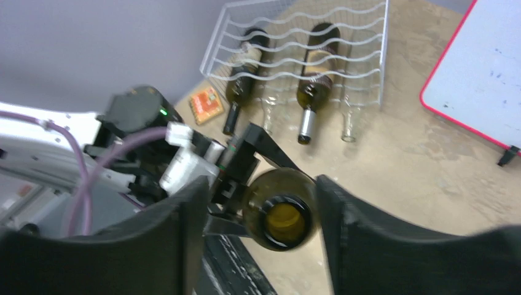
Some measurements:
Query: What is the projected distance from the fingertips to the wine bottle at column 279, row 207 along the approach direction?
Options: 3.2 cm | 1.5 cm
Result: 1.5 cm
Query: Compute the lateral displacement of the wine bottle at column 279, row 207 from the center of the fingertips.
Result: right: 1.2 cm
